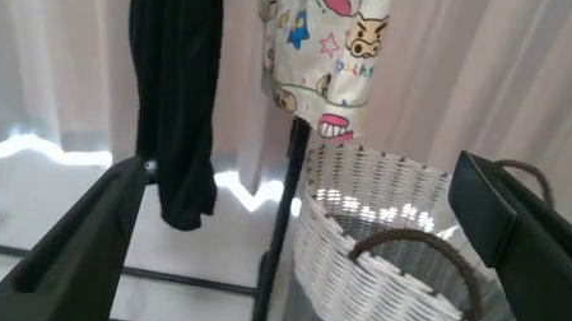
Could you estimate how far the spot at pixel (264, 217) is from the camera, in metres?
1.193 meters from the camera.
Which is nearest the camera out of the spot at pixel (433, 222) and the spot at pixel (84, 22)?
The spot at pixel (433, 222), it seems.
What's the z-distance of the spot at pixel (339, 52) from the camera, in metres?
I'd say 0.452 meters.
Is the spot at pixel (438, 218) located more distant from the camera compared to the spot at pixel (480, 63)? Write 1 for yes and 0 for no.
0
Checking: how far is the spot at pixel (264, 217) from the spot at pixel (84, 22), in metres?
About 0.733 meters, straight-line.
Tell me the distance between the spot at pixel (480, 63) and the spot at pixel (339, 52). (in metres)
Approximately 0.840 meters.
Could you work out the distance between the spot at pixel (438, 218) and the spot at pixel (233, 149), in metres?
Somewhere around 0.690 meters.
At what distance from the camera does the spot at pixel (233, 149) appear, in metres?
Approximately 1.277 meters.
